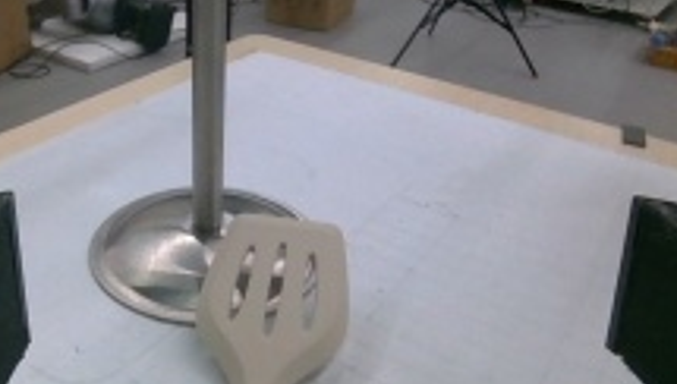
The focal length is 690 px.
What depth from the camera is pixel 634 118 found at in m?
2.51

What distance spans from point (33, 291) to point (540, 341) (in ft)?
0.95

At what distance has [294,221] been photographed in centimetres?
39.1

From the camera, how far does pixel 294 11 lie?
3.00m

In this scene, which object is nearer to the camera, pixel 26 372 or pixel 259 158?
pixel 26 372

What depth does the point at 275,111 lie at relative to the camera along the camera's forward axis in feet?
2.07

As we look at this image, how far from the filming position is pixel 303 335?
1.127 feet

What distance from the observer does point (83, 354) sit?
34.2cm

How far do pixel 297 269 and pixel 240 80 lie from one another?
1.194 feet

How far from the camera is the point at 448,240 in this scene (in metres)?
0.47

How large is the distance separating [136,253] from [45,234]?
0.07m

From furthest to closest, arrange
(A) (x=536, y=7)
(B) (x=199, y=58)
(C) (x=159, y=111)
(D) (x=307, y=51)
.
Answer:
(A) (x=536, y=7), (D) (x=307, y=51), (C) (x=159, y=111), (B) (x=199, y=58)

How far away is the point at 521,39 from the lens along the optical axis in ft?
10.33

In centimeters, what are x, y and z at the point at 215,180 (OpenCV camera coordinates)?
(-7.5, -0.7, 40.6)

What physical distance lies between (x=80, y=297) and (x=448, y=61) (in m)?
2.59

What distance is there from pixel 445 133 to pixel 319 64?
0.707ft

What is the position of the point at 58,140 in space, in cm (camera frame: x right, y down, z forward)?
(-23.1, -4.3, 53.8)

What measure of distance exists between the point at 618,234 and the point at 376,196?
0.559 ft

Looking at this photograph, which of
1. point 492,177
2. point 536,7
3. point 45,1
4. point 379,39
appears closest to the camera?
point 492,177

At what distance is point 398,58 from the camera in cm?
274.2

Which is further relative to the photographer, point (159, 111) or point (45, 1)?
point (45, 1)

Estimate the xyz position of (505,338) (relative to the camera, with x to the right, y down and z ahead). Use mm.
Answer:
(91, 82, 395)

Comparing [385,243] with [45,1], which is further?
[45,1]
